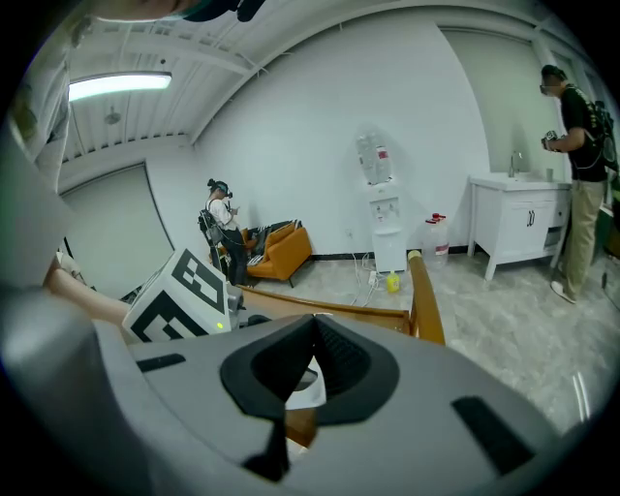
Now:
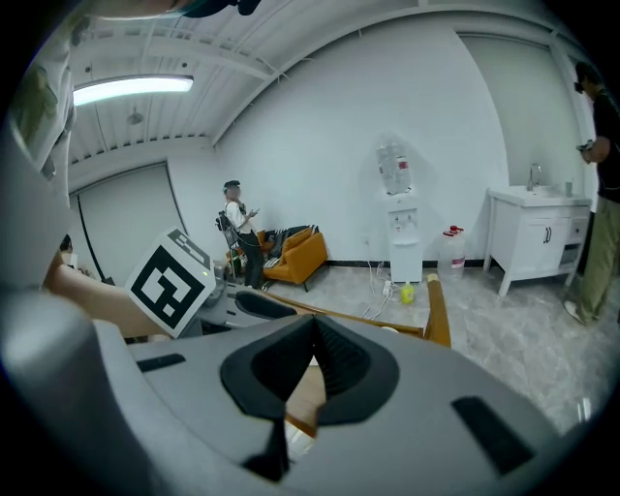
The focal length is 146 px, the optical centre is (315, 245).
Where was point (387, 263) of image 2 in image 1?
[371, 254]
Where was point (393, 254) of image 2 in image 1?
[376, 244]
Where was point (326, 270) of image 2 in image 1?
[312, 265]
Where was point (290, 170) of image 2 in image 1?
[270, 166]
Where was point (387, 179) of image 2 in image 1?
[368, 170]
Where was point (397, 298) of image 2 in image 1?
[383, 288]
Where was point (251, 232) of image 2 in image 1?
[236, 229]
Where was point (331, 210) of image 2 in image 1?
[313, 204]
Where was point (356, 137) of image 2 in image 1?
[335, 129]
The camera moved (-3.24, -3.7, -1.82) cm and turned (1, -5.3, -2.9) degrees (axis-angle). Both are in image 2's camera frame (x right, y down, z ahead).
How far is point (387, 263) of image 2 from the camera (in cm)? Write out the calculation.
Same point in image 1: (371, 254)
Lens distortion: small
With the camera's turn undone = (371, 254) rotated by (-1, 5.3, 2.9) degrees = (387, 260)
Disparity in y = 260 − 263 = -3 px, too small to triangulate
Depth by eye ≈ 161.1 cm
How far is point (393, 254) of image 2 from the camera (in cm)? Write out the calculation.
Same point in image 1: (376, 244)
Lens distortion: too large to triangulate
Depth by eye ≈ 124.3 cm
